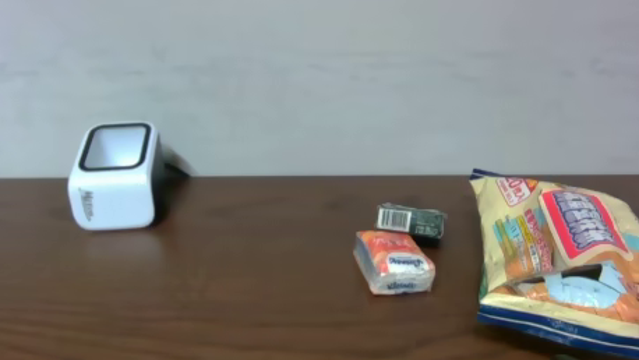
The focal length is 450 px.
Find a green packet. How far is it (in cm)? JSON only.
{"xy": [417, 221], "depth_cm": 44.1}
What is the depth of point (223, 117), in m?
0.590
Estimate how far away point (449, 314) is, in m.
0.369
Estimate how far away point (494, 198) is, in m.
0.412
